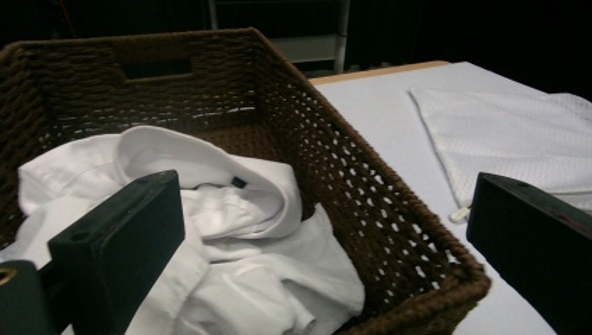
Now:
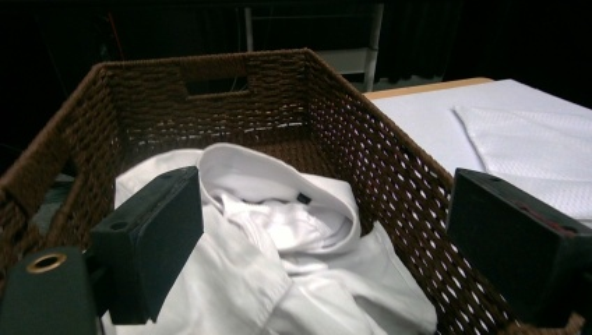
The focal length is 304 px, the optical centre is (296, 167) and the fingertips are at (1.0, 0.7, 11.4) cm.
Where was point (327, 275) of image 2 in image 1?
[255, 260]
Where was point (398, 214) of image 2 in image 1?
[334, 194]
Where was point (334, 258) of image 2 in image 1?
[271, 243]
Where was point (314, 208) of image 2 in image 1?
[252, 192]
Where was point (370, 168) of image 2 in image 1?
[310, 148]
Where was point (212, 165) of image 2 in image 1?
[140, 150]
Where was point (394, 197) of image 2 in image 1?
[331, 177]
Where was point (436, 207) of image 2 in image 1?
[363, 184]
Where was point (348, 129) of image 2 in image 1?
[290, 109]
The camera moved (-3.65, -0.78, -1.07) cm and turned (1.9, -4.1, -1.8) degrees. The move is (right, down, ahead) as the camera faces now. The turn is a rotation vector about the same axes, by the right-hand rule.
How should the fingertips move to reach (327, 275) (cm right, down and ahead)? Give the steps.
In image 1: (255, 260)
Lens distortion: small
Without the rotation = (255, 260) rotated by (-1.9, 4.1, 1.8) degrees = (274, 269)
Disparity in x = 274 - 327 = -53 px
Pixels from centre = 274 - 296 = -22 px
Depth = (focal length * move right - pixels from centre * move ahead) / disparity = (304 * (-3.65) - (-22) * (-1.07)) / (-53) = (-1109.6 - 23.54) / (-53) = -1133.14 / (-53) = 21.4 cm
Right of the camera = (x - centre x) * depth / focal length = (327 - 296) * 21.4 / 304 = 2.2 cm
Down from the camera = (y - centre y) * depth / focal length = (275 - 167) * 21.4 / 304 = 7.6 cm
Offset = (right, down, depth) - fingertips = (2.2, 7.6, 21.4) - (1.0, 0.7, 11.4) = (1.2, 6.9, 10.0) cm
Between the fingers? no
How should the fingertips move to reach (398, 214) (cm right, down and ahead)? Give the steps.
In image 1: (334, 194)
Lens distortion: small
Without the rotation = (334, 194) rotated by (-1.9, 4.1, 1.8) degrees = (355, 206)
Disparity in x = 355 - 398 = -43 px
Pixels from centre = 355 - 296 = 59 px
Depth = (focal length * move right - pixels from centre * move ahead) / disparity = (304 * (-3.65) - 59 * (-1.07)) / (-43) = (-1109.6 - (-63.13)) / (-43) = -1046.47 / (-43) = 24.3 cm
Right of the camera = (x - centre x) * depth / focal length = (398 - 296) * 24.3 / 304 = 8.2 cm
Down from the camera = (y - centre y) * depth / focal length = (214 - 167) * 24.3 / 304 = 3.8 cm
Offset = (right, down, depth) - fingertips = (8.2, 3.8, 24.3) - (1.0, 0.7, 11.4) = (7.2, 3.1, 12.9) cm
Between the fingers? no
